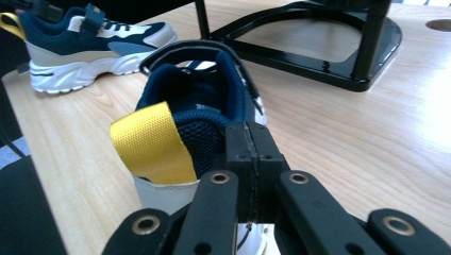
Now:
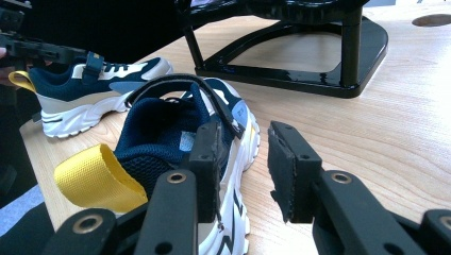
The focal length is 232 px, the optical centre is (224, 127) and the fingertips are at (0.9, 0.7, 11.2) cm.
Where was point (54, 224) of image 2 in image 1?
[45, 187]
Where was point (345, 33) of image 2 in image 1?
[368, 23]
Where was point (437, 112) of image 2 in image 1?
[440, 115]
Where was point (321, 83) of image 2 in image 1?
[332, 72]
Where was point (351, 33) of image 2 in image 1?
[375, 24]
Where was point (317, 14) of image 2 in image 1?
[343, 0]
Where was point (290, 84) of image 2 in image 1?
[300, 69]
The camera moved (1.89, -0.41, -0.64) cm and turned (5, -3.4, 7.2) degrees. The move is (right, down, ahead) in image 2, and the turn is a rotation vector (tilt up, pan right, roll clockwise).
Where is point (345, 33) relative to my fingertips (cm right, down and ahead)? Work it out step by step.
Match in image 1: (368, 23)
Lens distortion: small
With the camera's turn undone = (368, 23) rotated by (-5, 3.4, -7.2) degrees = (369, 25)
Parallax in x = 369 − 345 = 24 px
Pixels from centre = 369 − 224 = 145 px
Depth = (focal length × move right − pixels from centre × move ahead) / parallax = (232 × 1.89 − 145 × (-0.64)) / 24 = (438.48 − (-92.8)) / 24 = 531.28 / 24 = 22.1 cm
Right of the camera = (x − centre x) × depth / focal length = (345 − 224) × 22.1 / 232 = 11.5 cm
Down from the camera = (y − centre y) × depth / focal length = (33 − 127) × 22.1 / 232 = -9.0 cm
Offset = (right, down, depth) − fingertips = (11.5, -9.0, 22.1) − (0.9, 0.7, 11.2) = (10.6, -9.7, 10.9) cm
Would closing now pinch that exact spot? no
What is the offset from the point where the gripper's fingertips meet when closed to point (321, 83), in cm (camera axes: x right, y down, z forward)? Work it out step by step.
Match in image 1: (332, 72)
Lens distortion: small
With the camera's turn undone = (332, 72) rotated by (-5, 3.4, -7.2) degrees = (340, 78)
Parallax in x = 340 − 321 = 19 px
Pixels from centre = 340 − 224 = 116 px
Depth = (focal length × move right − pixels from centre × move ahead) / parallax = (232 × 1.89 − 116 × (-0.64)) / 19 = (438.48 − (-74.24)) / 19 = 512.72 / 19 = 27.0 cm
Right of the camera = (x − centre x) × depth / focal length = (321 − 224) × 27.0 / 232 = 11.3 cm
Down from the camera = (y − centre y) × depth / focal length = (83 − 127) × 27.0 / 232 = -5.1 cm
Offset = (right, down, depth) − fingertips = (11.3, -5.1, 27.0) − (0.9, 0.7, 11.2) = (10.4, -5.8, 15.8) cm
Would closing now pinch that exact spot? no
